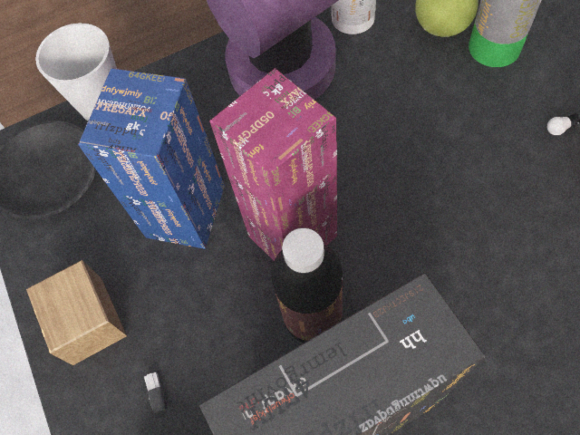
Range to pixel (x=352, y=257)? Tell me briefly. That's 63.1 centimeters.
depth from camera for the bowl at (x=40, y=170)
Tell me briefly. 70.0 centimeters.
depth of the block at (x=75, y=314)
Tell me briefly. Estimated at 56.8 centimeters.
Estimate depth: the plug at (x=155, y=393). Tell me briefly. That's 57.4 centimeters.
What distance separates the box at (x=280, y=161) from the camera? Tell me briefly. 43.2 centimeters from the camera.
